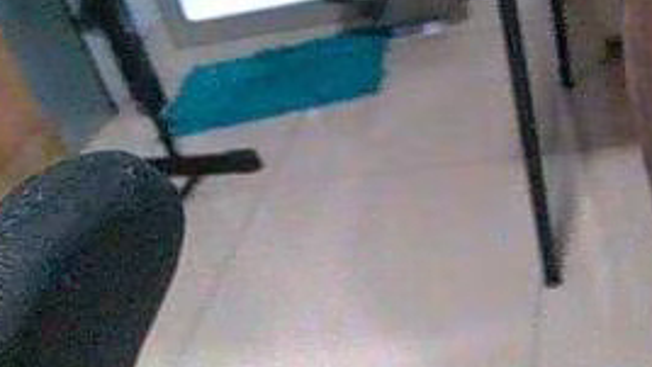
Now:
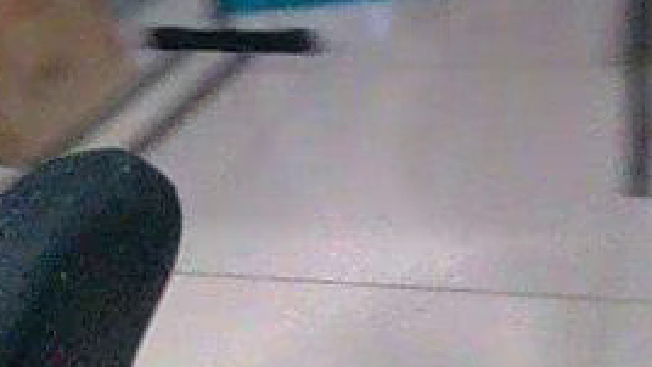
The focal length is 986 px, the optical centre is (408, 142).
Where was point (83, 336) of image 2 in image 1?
on the gripper
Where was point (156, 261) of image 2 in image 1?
on the gripper
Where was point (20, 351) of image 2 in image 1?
on the gripper
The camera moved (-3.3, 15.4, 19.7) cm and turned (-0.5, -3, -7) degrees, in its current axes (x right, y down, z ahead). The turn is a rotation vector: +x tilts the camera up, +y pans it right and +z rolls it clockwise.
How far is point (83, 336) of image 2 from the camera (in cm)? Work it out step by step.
In image 1: it moves with the camera, so can't triangulate
Depth ≈ 7.6 cm
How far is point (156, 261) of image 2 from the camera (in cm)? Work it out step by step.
In image 1: it moves with the camera, so can't triangulate
Depth ≈ 9.5 cm
